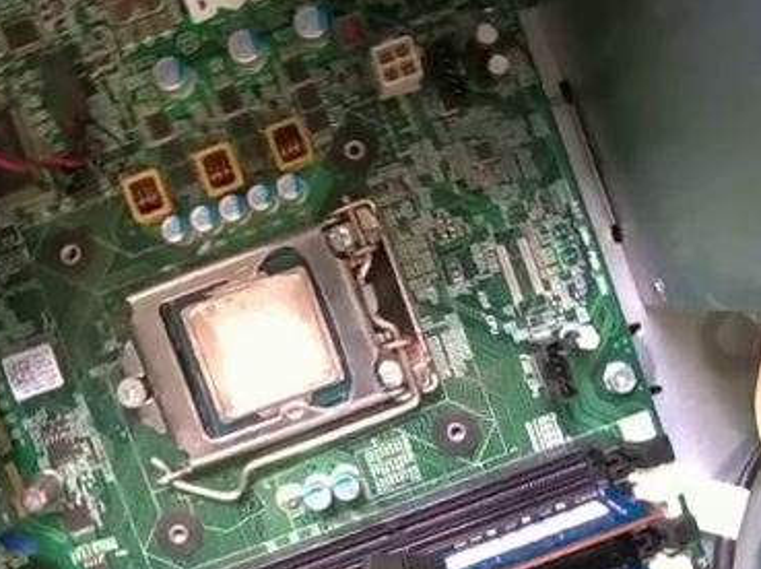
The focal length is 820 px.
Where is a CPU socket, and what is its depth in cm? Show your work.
Pixel: (283, 345)
Endpoints: (152, 396), (408, 296)
Apparent span = √((408 - 152)² + (396 - 296)²) = 275 px
Real span ≈ 6.8 cm
Distance from the camera = focal length × real span / apparent span = 820 × 6.8 / 275 = 20.3 cm
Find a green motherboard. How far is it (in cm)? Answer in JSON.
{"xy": [246, 93], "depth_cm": 20.1}
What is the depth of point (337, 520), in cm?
20.7
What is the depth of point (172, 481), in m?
0.204
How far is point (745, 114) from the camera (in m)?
0.139
